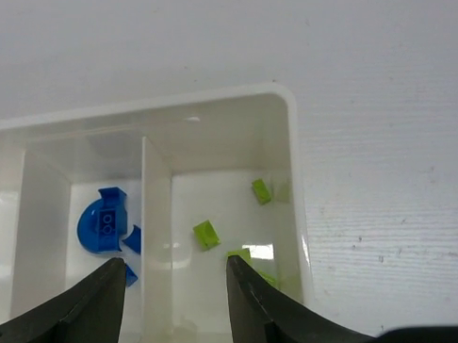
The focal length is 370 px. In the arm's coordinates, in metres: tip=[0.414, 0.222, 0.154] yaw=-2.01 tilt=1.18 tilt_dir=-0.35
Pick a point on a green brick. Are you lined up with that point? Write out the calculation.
Green brick: pixel (208, 239)
Spot straight below the gripper: (221, 293)
Error right in the image ≈ -0.005 m
Error up in the image ≈ 0.035 m
Image right, in the arm's axes = (cos(yaw), sin(yaw)) = (cos(-2.01), sin(-2.01)) = (-0.425, -0.905)
Image up, in the arm's axes = (-sin(yaw), cos(yaw)) = (0.905, -0.425)
Move = error right × image right + error up × image up = -0.005 × (-0.425, -0.905) + 0.035 × (0.905, -0.425) = (0.034, -0.010) m
New position = tip + move = (0.414, 0.222) + (0.034, -0.010) = (0.448, 0.212) m
Length of the move = √(0.034² + (-0.010)²) = 0.035 m
Lined up (within 0.02 m)? 0.035 ≥ 0.02, so no
